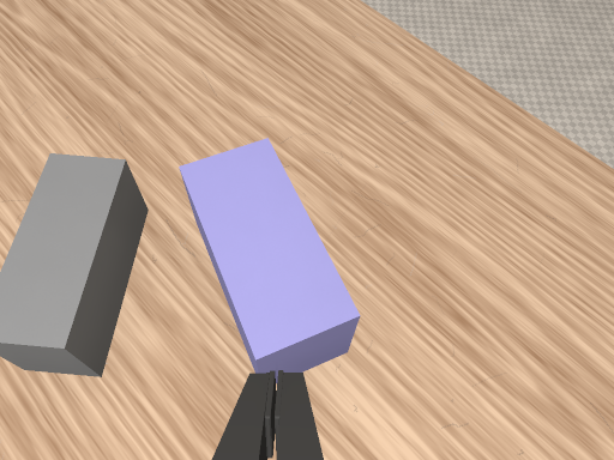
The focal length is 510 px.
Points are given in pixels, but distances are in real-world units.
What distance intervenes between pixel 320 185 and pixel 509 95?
46.33 inches

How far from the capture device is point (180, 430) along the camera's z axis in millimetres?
233

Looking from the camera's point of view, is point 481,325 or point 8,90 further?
point 8,90

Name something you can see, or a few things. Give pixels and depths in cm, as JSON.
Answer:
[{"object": "block", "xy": [270, 260], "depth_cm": 21.9}]

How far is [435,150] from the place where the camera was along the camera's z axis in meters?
0.318

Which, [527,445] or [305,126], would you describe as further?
[305,126]

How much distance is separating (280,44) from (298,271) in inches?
8.15

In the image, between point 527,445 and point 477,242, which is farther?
point 477,242

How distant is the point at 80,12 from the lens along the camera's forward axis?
371mm

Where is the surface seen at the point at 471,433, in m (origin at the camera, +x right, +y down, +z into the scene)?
(0.076, 0.094, 0.236)

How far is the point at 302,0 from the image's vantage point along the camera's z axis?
1.263ft

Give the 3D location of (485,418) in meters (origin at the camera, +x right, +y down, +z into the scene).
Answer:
(0.083, 0.088, 0.239)

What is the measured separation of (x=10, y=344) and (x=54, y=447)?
0.186 feet

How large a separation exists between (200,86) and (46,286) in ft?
0.575

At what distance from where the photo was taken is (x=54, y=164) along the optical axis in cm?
24.7

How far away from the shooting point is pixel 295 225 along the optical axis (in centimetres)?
22.8

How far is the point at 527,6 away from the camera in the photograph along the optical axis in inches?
58.71

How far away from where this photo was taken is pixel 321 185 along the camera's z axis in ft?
0.991
